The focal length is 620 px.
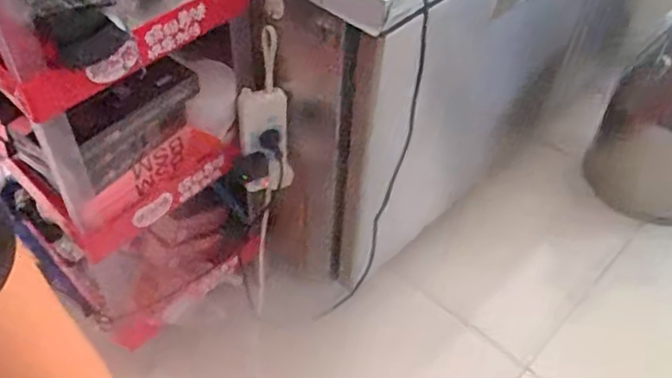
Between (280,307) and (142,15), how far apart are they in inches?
34.16

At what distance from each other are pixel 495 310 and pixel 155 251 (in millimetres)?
1054

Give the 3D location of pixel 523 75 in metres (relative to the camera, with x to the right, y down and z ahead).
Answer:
(0.399, -0.245, 1.376)

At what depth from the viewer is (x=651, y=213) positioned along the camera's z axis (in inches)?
62.20

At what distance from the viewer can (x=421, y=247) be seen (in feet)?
5.990

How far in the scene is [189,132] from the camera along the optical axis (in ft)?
3.226

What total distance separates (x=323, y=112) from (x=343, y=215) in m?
0.250

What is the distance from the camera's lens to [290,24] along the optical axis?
0.922 m

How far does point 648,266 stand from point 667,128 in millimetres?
392

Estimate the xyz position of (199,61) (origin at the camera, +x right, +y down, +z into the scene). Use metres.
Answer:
(-0.218, -0.203, 0.968)

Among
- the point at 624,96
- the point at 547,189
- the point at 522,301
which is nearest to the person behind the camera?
the point at 624,96

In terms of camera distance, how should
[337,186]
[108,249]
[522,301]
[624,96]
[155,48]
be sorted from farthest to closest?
[522,301], [624,96], [337,186], [108,249], [155,48]

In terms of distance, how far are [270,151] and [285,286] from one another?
0.453m

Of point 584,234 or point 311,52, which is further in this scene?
point 584,234

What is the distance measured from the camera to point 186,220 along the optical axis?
113.7 centimetres

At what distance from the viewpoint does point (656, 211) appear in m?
1.570

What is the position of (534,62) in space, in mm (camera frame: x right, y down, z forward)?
(409, -265, 1337)

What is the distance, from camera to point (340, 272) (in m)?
1.322

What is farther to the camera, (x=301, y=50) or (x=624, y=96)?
(x=624, y=96)

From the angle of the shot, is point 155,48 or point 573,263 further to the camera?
point 573,263

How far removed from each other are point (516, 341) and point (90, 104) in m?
1.418

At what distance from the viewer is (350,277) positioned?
1309 millimetres

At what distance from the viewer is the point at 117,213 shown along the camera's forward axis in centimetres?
95.5
